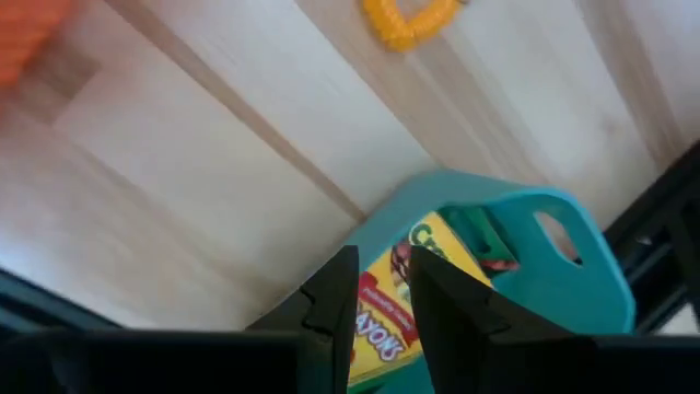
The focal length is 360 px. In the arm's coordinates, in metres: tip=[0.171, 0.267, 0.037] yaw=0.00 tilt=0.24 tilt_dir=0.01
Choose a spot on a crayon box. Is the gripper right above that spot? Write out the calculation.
Crayon box: at (383, 322)
Where the gripper would land: (347, 200)
Offset right in the picture ≈ 0.014 m
Offset up in the picture ≈ -0.056 m
Picture right, in the arm's axes = (cos(yaw), sin(yaw)) = (cos(0.00), sin(0.00)) = (1.000, 0.000)
Picture up, in the arm's axes = (-sin(yaw), cos(yaw)) = (0.000, 1.000)
Move = offset right × picture right + offset up × picture up = 0.014 × (1.000, 0.000) + (-0.056) × (0.000, 1.000) = (0.014, -0.056) m
Target = tip + move = (0.171, 0.267) + (0.014, -0.056) = (0.185, 0.211) m
Distance to move = √(0.014² + (-0.056)²) = 0.058 m
Lined up (within 0.02 m)? 0.058 ≥ 0.02, so no
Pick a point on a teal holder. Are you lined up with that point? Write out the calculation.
Teal holder: at (547, 286)
Where the gripper would land: (347, 200)
Offset right in the picture ≈ 0.083 m
Offset up in the picture ≈ -0.036 m
Picture right, in the arm's axes = (cos(yaw), sin(yaw)) = (cos(0.00), sin(0.00)) = (1.000, 0.000)
Picture up, in the arm's axes = (-sin(yaw), cos(yaw)) = (0.000, 1.000)
Move = offset right × picture right + offset up × picture up = 0.083 × (1.000, 0.000) + (-0.036) × (0.000, 1.000) = (0.083, -0.036) m
Target = tip + move = (0.171, 0.267) + (0.083, -0.036) = (0.254, 0.231) m
Distance to move = √(0.083² + (-0.036)²) = 0.090 m
Lined up (within 0.02 m)? 0.090 ≥ 0.02, so no
